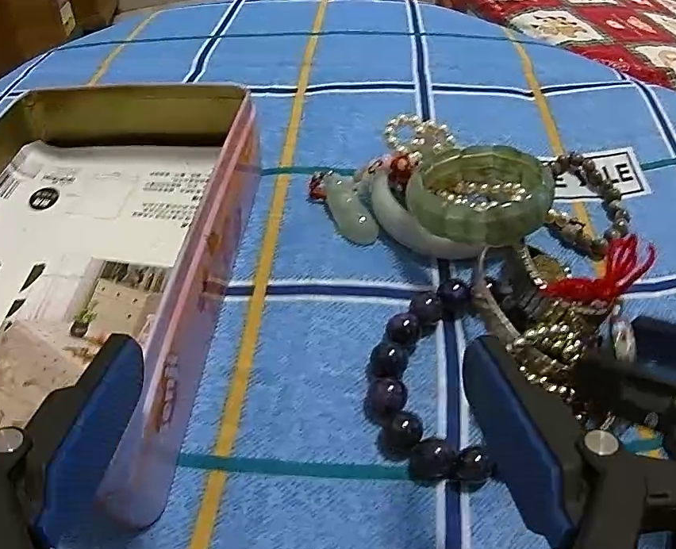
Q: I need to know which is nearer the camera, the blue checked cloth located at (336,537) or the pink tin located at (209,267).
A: The blue checked cloth
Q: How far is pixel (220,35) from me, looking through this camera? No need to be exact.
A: About 13 in
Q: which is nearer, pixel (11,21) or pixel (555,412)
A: Pixel (555,412)
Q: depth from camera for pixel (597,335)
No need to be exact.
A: About 6 in
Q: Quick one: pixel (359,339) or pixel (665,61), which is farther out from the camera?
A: Pixel (665,61)
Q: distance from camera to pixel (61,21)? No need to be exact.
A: About 44 in
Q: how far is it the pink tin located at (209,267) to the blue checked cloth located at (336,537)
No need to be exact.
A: About 4 in
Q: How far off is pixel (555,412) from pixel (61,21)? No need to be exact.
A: About 60 in
